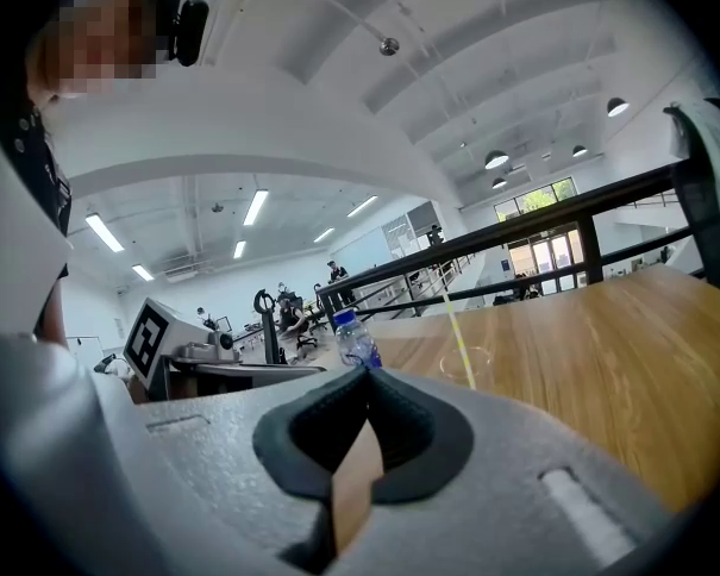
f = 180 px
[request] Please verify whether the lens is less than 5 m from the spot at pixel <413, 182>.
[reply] Yes
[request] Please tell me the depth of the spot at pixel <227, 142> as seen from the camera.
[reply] 1.01 m from the camera.
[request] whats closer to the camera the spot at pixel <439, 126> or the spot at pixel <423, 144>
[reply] I'd say the spot at pixel <439, 126>.
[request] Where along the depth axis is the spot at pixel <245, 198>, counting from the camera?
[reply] Somewhere near 3.53 m.
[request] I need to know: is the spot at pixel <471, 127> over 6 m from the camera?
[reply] No
